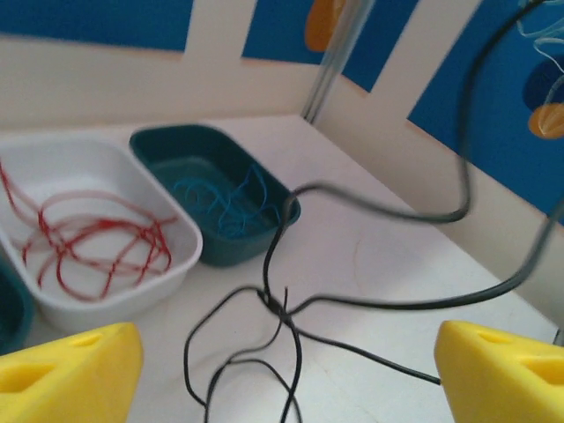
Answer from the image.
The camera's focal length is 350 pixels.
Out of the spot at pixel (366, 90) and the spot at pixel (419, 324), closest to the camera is the spot at pixel (419, 324).
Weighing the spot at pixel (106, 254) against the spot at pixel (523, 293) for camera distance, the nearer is the spot at pixel (106, 254).
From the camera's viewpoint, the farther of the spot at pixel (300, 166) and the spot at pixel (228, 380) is the spot at pixel (300, 166).
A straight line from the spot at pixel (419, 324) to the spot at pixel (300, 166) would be 0.365 meters long.
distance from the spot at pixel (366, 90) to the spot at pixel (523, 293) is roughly 0.552 meters
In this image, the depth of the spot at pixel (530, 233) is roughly 0.653 meters.
